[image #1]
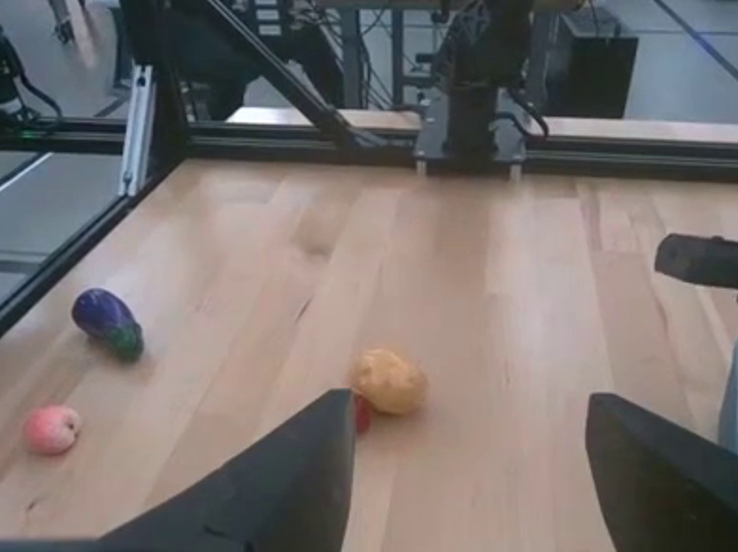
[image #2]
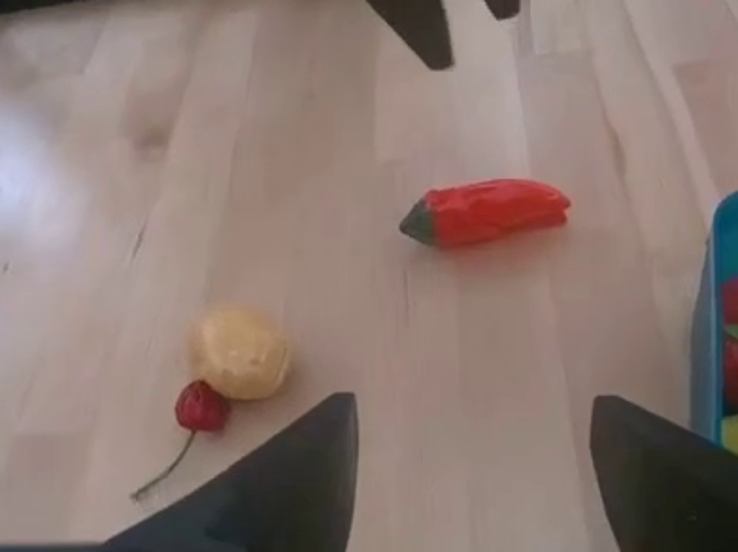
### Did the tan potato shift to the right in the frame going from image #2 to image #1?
yes

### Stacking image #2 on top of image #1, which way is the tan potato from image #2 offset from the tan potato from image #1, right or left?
left

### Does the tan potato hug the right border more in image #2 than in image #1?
no

